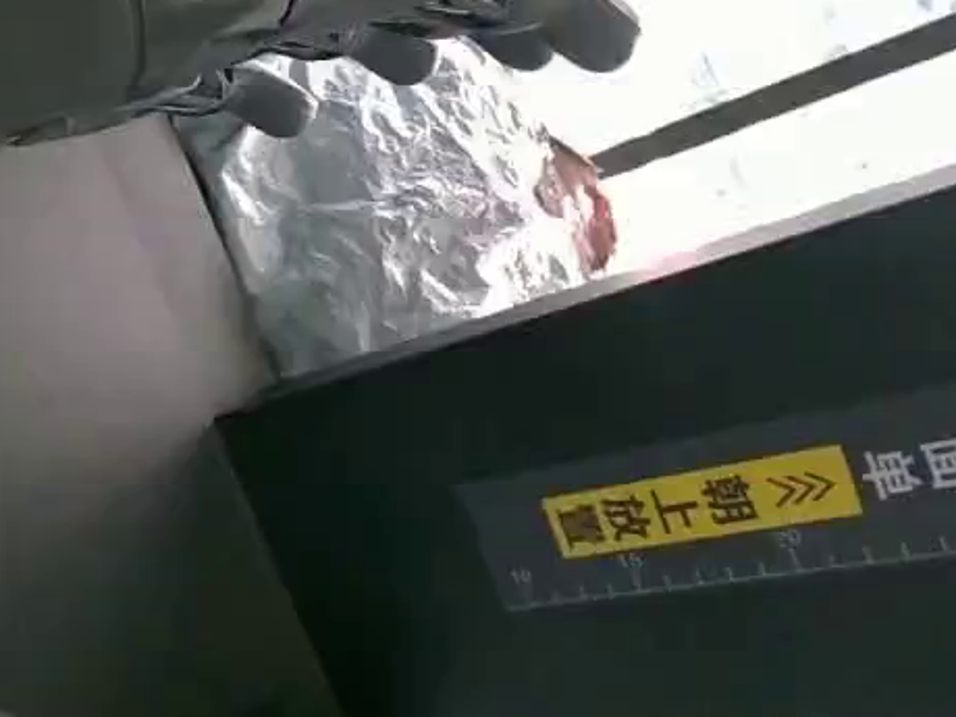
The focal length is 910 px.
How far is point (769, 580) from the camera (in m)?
0.246
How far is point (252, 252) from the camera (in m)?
0.369
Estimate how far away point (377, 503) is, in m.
0.300
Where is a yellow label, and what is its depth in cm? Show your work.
Location: (784, 491)
Edges: (550, 529), (852, 479)
Size in pixels = √((852 - 550)² + (529 - 479)²) = 306 px
True size ≈ 8.5 cm
Distance = focal length × true size / size in pixels = 910 × 8.5 / 306 = 25.3 cm
